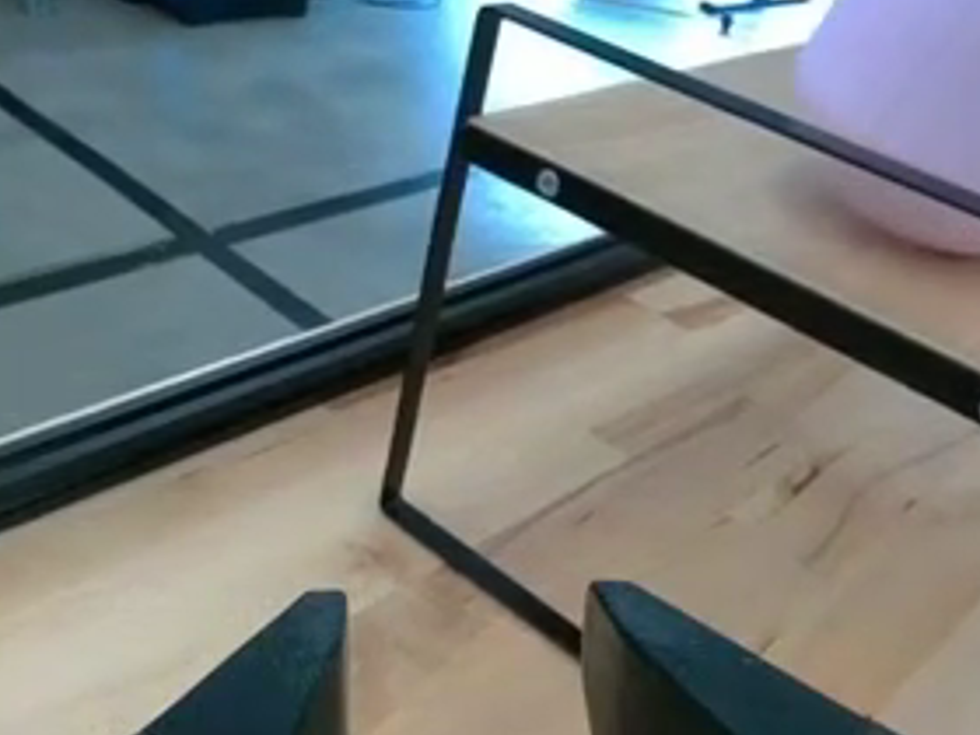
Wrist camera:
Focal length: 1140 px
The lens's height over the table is 26.6 cm.
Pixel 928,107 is 19.1 cm above the table.
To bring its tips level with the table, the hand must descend 18.8 cm.
